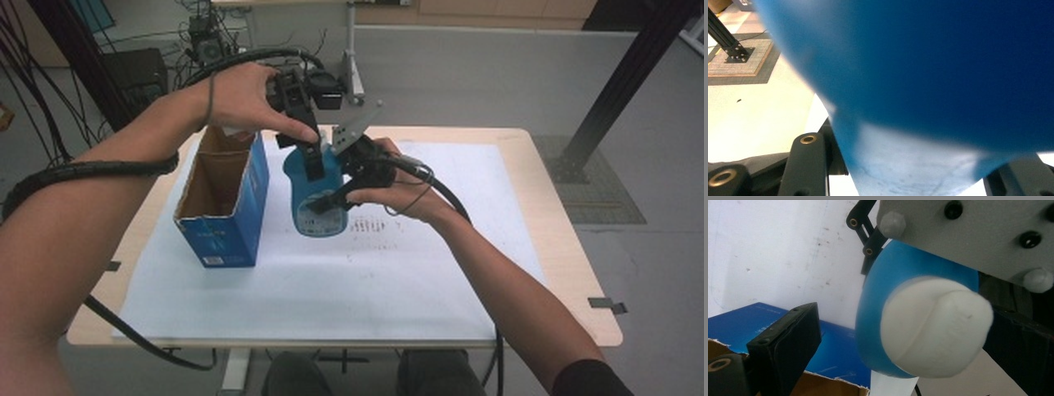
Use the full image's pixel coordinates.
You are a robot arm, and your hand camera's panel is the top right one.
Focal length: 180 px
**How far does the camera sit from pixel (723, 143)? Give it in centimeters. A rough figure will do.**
The camera is 91 centimeters from pixel (723, 143).

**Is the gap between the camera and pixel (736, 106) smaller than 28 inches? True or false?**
false

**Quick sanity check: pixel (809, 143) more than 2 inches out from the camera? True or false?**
true

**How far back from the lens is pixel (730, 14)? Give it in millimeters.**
1620 millimeters.

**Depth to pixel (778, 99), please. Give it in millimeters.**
It's 1081 millimeters away.

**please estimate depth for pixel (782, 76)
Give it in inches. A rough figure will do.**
That's 48 inches.

